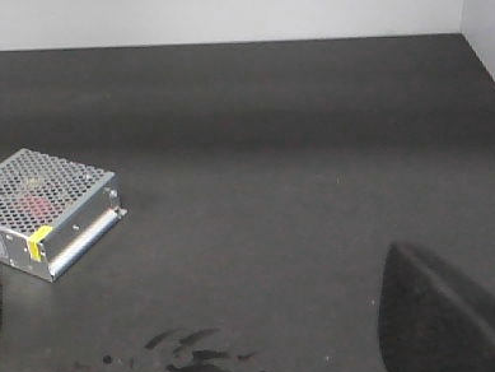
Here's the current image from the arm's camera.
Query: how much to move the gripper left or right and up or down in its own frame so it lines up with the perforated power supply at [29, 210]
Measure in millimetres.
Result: Left by 125 mm / down by 169 mm
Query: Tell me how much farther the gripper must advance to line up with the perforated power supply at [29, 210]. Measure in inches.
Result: 13.8 in
